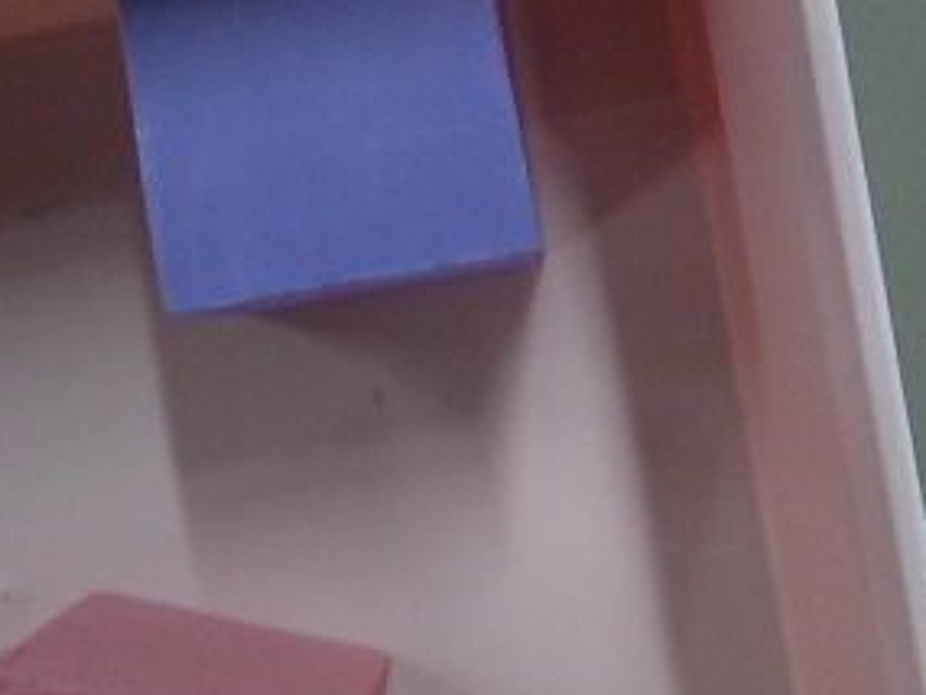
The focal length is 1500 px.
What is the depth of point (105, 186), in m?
0.303
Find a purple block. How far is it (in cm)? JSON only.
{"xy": [316, 69], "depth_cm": 23.8}
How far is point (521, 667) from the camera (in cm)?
29.7
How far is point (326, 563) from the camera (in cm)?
30.0
